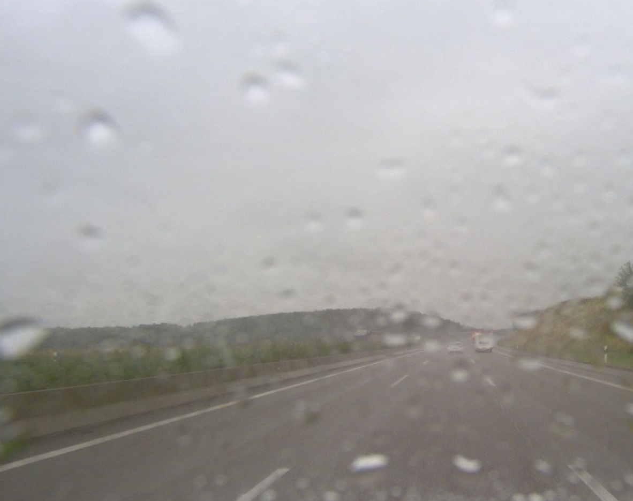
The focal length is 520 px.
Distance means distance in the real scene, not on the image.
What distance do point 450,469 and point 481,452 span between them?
903 millimetres

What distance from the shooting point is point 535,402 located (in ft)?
36.8

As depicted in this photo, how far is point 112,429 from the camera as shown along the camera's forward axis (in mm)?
10413

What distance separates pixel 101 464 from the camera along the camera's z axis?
7.18m

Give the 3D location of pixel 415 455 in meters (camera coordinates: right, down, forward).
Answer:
(1.29, 2.63, 6.44)

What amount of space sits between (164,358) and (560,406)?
1085cm

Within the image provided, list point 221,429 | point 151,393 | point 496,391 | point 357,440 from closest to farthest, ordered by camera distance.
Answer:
point 357,440 → point 221,429 → point 151,393 → point 496,391

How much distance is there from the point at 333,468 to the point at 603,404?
7.62m

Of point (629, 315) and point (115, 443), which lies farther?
point (629, 315)

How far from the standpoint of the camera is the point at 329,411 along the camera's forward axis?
11660 millimetres

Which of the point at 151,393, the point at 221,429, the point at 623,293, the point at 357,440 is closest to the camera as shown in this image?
the point at 357,440

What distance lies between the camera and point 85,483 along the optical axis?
6331mm

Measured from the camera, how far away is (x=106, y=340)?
13397 mm

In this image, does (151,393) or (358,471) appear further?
(151,393)

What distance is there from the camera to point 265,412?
460 inches

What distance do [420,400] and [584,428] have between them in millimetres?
5356

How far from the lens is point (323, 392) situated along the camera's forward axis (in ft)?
52.9

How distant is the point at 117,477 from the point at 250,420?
162 inches

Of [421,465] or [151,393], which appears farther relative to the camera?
[151,393]

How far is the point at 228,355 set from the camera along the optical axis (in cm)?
1892

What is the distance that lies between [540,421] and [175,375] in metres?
9.44

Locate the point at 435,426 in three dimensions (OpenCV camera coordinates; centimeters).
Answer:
(206, 300, 857)

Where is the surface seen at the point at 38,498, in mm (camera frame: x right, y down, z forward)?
(-2712, 2484, 5717)
